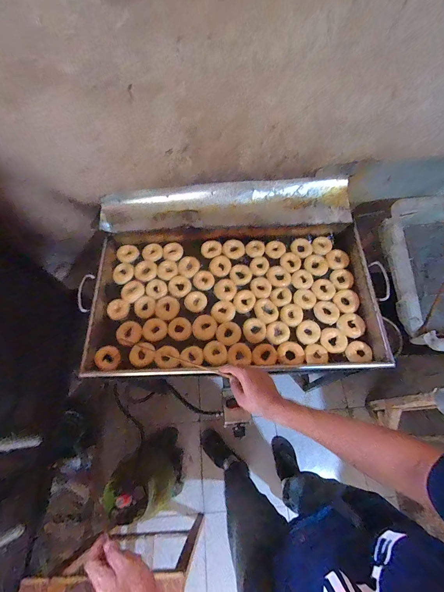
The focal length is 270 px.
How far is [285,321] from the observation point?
0.84 metres

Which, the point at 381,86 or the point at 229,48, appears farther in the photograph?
the point at 381,86

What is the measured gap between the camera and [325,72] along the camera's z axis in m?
0.60

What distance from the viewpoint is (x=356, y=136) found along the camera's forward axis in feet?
2.57

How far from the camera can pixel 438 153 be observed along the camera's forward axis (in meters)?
0.89

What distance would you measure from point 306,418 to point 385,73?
2.596 feet

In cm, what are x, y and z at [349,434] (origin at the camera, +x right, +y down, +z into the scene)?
(22.6, 24.4, 47.3)

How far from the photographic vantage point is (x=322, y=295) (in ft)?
2.85

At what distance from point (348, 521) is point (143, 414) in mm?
1175

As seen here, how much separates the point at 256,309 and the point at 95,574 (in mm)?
663

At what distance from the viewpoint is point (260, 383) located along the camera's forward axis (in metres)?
0.56

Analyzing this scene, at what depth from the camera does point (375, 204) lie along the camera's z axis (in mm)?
917

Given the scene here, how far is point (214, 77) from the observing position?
595mm

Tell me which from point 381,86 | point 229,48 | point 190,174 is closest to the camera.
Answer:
point 229,48

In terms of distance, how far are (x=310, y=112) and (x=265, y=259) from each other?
425 millimetres

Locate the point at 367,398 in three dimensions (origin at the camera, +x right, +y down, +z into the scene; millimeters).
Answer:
(766, 542, 1412)

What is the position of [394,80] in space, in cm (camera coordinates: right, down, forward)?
(41.5, -51.7, 64.4)

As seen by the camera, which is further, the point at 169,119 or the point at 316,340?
the point at 316,340

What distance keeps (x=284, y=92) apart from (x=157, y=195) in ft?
1.57

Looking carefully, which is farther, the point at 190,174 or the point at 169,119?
the point at 190,174

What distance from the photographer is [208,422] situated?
1.46 metres

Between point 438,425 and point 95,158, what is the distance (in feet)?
5.66

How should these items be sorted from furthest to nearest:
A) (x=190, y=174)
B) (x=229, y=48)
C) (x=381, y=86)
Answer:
(x=190, y=174) > (x=381, y=86) > (x=229, y=48)
